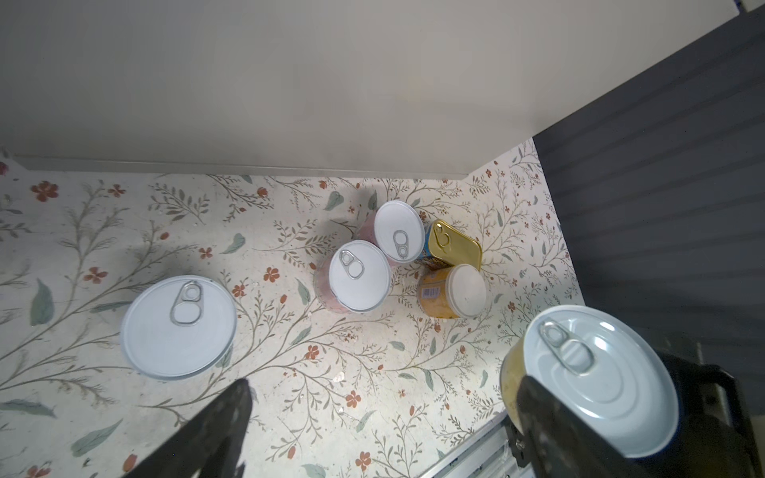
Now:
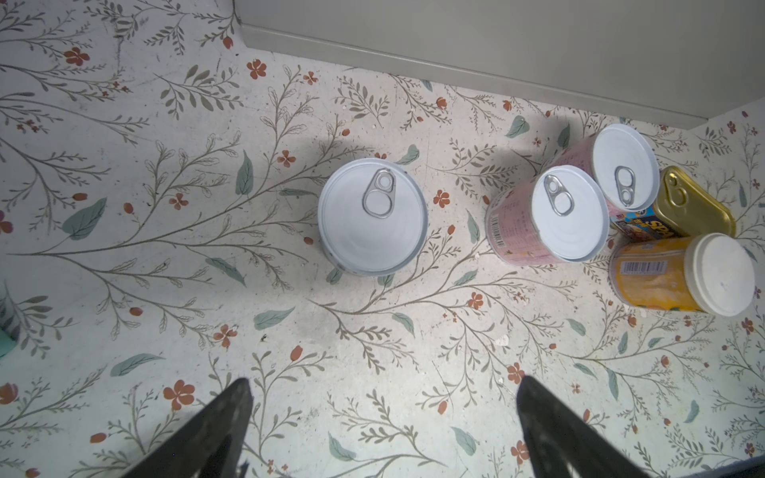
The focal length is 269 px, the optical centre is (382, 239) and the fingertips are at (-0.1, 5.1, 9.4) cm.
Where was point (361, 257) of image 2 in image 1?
[175, 365]
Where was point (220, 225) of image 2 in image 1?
[13, 364]
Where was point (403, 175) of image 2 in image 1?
[211, 282]
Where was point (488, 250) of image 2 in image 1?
[319, 307]
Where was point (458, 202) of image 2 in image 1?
[287, 274]
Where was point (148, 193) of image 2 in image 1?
out of view
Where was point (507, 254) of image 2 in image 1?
[331, 309]
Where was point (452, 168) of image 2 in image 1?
[279, 246]
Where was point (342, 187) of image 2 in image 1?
[147, 308]
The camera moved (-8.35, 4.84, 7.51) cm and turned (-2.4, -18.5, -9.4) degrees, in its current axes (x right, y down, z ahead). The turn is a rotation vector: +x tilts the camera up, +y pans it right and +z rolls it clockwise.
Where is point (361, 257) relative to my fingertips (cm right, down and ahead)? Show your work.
Same point in image 1: (175, 365)
Lens distortion: small
Without the rotation = (175, 365) rotated by (2.4, 18.5, 9.4) degrees = (278, 309)
Disparity in x = 278 - 361 = -83 px
Pixels from centre = 278 - 382 = -104 px
Depth = (focal length * move right - pixels from centre * move ahead) / disparity = (269 * (-8.35) - (-104) * 7.51) / (-83) = (-2246.15 - (-781.04)) / (-83) = -1465.11 / (-83) = 17.7 cm
Right of the camera = (x - centre x) * depth / focal length = (361 - 382) * 17.7 / 269 = -1.4 cm
Down from the camera = (y - centre y) * depth / focal length = (257 - 239) * 17.7 / 269 = 1.2 cm
Offset = (right, down, depth) - fingertips = (-1.4, 1.2, 17.7) - (-0.1, 5.1, 9.4) = (-1.3, -3.9, 8.3) cm
Between the fingers? no
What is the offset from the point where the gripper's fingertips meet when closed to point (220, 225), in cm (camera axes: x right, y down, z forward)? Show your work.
Same point in image 1: (13, 364)
Lens distortion: small, but non-square pixels can throw off triangulation
Estimated depth ≈ 21.3 cm
Right of the camera = (x - centre x) * depth / focal length = (220 - 382) * 21.3 / 269 = -12.8 cm
Down from the camera = (y - centre y) * depth / focal length = (225 - 239) * 21.3 / 269 = -1.1 cm
Offset = (right, down, depth) - fingertips = (-12.8, -1.1, 21.3) - (-0.1, 5.1, 9.4) = (-12.7, -6.2, 11.9) cm
Between the fingers? no
